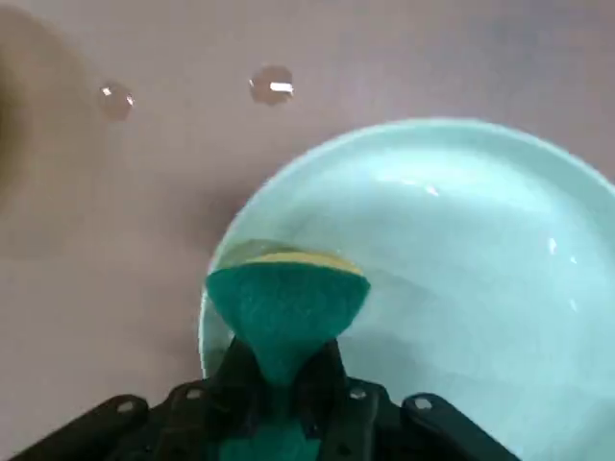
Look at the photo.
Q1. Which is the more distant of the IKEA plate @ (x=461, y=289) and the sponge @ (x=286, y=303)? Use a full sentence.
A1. For the IKEA plate @ (x=461, y=289) versus the sponge @ (x=286, y=303), the deeper object is the IKEA plate.

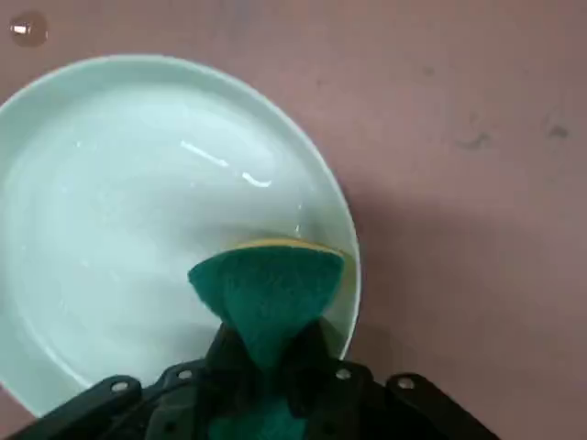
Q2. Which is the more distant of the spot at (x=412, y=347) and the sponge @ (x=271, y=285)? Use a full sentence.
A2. For the spot at (x=412, y=347) versus the sponge @ (x=271, y=285), the deeper object is the spot at (x=412, y=347).

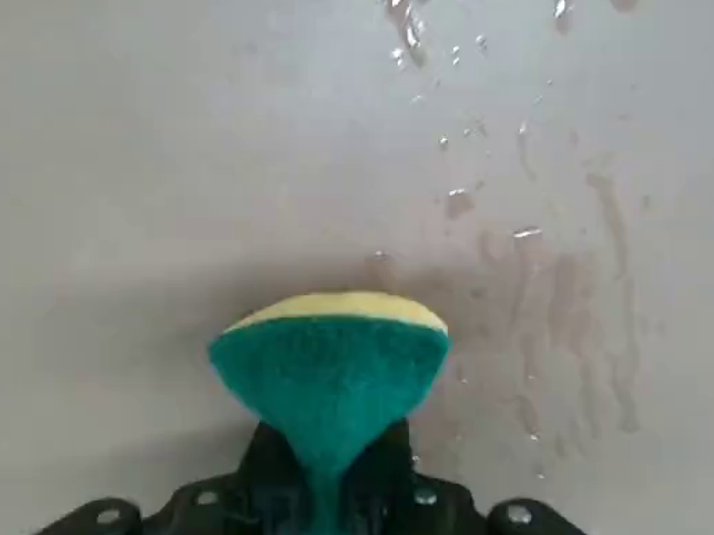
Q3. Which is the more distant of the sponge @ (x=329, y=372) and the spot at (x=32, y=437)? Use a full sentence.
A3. For the sponge @ (x=329, y=372) versus the spot at (x=32, y=437), the deeper object is the spot at (x=32, y=437).

